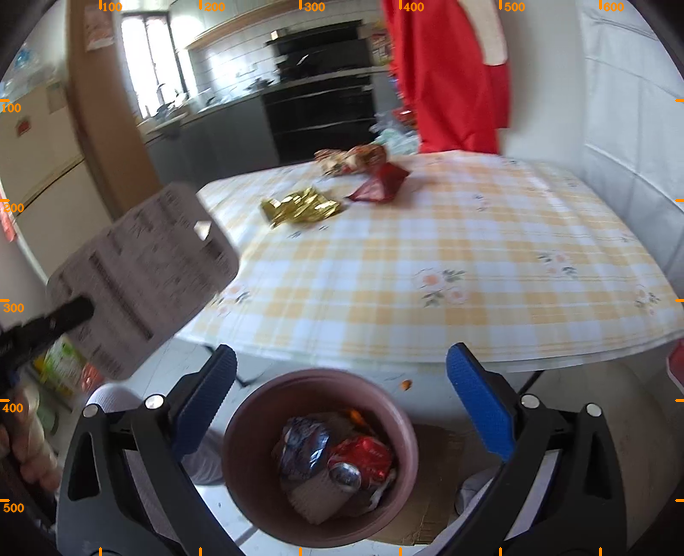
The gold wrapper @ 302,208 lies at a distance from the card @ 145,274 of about 33.9 centimetres.
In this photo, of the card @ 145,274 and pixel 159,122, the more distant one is pixel 159,122.
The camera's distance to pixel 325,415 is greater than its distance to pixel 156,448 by 36.3 centimetres.
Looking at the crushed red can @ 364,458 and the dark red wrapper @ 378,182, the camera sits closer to the crushed red can.
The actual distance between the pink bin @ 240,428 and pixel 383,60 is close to 225.6 centimetres.
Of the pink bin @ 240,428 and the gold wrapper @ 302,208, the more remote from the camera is the gold wrapper.
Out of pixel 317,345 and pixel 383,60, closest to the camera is pixel 317,345.
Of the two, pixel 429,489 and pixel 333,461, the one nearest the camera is pixel 333,461.
